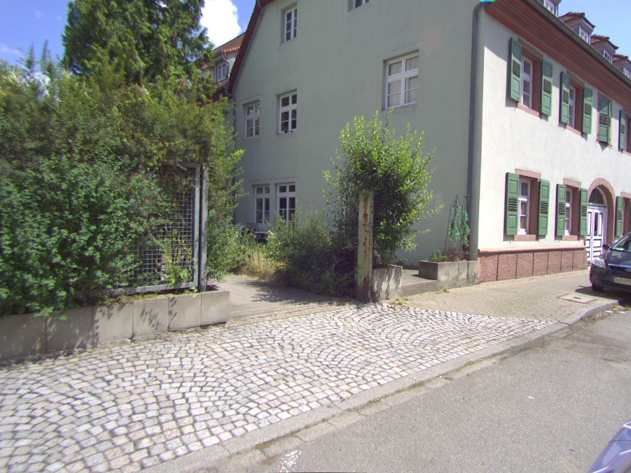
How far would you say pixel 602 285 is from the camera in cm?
903

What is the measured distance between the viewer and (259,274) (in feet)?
30.6

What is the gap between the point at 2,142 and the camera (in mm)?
3642

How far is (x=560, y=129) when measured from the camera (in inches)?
471

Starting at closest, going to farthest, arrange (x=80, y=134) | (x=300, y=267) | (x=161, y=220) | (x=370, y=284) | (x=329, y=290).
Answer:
(x=80, y=134)
(x=161, y=220)
(x=370, y=284)
(x=329, y=290)
(x=300, y=267)

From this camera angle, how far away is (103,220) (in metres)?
4.15

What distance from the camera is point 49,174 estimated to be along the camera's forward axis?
3674 millimetres

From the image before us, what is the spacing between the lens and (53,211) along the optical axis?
3885 millimetres

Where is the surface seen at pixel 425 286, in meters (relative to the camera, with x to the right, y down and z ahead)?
(2.26, 0.99, 7.99)

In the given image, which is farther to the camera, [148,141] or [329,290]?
[329,290]

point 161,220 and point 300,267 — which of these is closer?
point 161,220

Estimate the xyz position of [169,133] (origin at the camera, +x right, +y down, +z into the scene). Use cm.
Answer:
(-174, -118, 468)

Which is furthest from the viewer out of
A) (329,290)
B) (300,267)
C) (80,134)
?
(300,267)

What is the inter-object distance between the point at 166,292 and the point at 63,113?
2218 mm

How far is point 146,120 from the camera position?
447 cm

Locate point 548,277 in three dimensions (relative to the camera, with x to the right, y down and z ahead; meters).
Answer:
(6.47, 1.09, 10.77)

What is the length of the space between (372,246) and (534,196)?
706 cm

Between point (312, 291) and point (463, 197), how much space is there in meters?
4.67

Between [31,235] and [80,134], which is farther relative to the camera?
[80,134]

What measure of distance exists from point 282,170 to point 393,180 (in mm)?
8192

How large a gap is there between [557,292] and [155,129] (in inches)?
325

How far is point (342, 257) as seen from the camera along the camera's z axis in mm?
7544

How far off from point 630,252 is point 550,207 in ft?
10.6
